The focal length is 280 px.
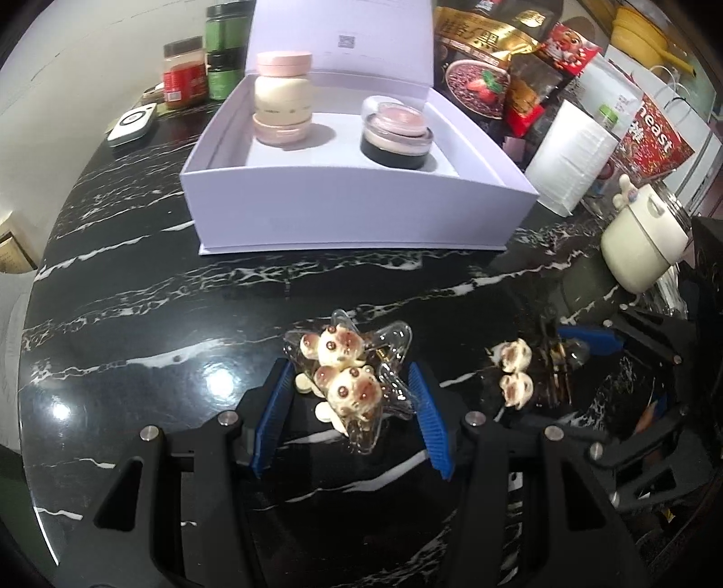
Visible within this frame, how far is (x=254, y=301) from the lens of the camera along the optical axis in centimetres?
14.5

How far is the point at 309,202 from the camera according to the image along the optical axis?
139 mm

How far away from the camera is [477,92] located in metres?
0.262

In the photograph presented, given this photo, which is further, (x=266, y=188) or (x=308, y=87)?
(x=308, y=87)

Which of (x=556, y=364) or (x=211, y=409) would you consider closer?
(x=211, y=409)

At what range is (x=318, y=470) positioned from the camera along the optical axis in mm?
104

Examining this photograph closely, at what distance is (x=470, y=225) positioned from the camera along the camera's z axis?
0.172 metres

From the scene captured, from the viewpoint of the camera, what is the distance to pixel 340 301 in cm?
15.3

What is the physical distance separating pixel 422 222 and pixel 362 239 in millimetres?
39

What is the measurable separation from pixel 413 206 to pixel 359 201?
1.29 inches

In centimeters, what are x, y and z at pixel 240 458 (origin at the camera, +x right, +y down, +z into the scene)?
(-3.0, 4.5, 6.0)

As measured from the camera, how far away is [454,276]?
177mm

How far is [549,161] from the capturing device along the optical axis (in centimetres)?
23.0

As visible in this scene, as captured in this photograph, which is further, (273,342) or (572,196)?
(572,196)

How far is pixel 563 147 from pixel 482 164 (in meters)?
0.122

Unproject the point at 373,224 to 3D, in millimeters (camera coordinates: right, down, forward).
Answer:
(12, -38, 160)

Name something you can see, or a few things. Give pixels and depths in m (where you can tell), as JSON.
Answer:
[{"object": "open white gift box", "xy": [353, 208], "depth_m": 0.148}, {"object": "pink cap", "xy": [284, 64], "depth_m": 0.168}, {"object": "black marble table", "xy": [136, 317], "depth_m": 0.126}, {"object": "clear domed lid", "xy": [398, 128]}, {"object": "white lidded mug", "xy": [642, 240]}, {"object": "clear star-shaped hair clip", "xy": [348, 376]}]

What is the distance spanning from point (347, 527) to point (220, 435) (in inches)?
3.05
